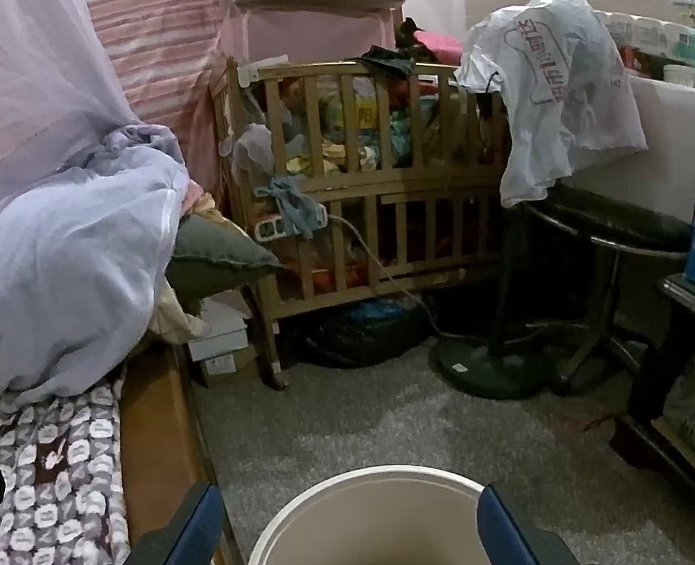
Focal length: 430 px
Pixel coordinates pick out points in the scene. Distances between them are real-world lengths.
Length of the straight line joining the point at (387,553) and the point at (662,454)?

Straight-line distance, the point at (387,553) to the point at (662,454): 66.8 centimetres.

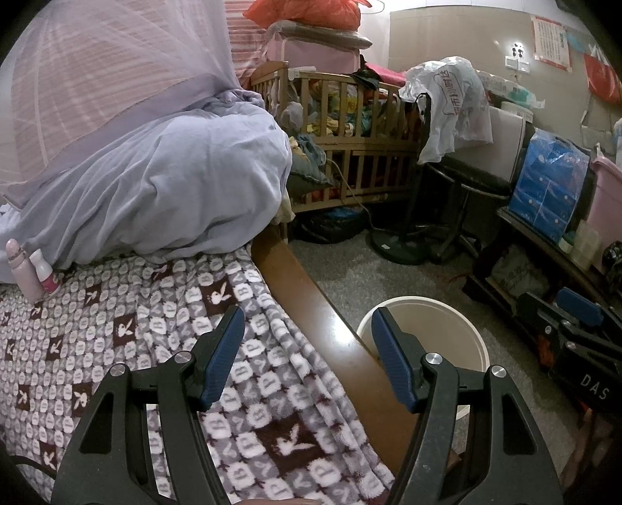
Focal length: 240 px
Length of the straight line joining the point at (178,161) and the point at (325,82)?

Straight-line distance, the point at (178,161) to the point at (325,82): 75.6 centimetres.

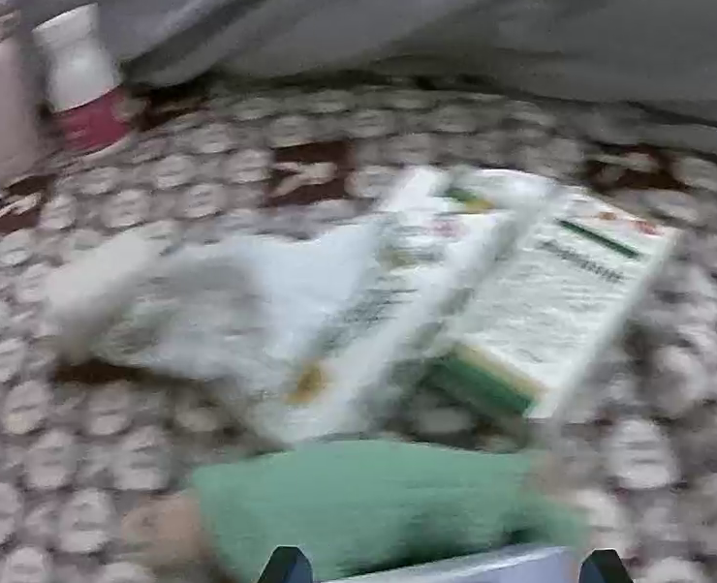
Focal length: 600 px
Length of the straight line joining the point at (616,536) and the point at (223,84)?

Straight-line distance, the point at (616,536) to the point at (223,84): 38.6 centimetres.

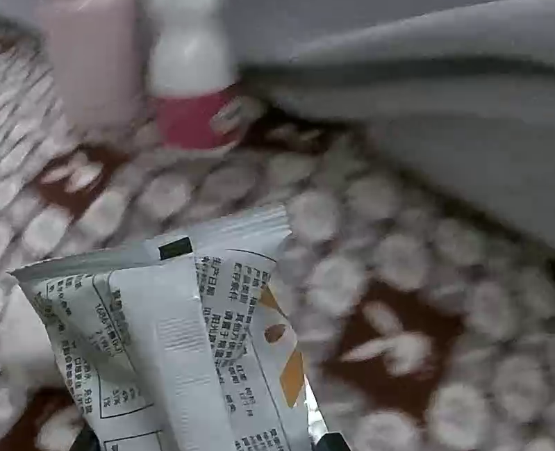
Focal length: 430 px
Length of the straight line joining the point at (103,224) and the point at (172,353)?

Straight-line distance, the point at (103,224) to the point at (172,353): 14.5 centimetres.

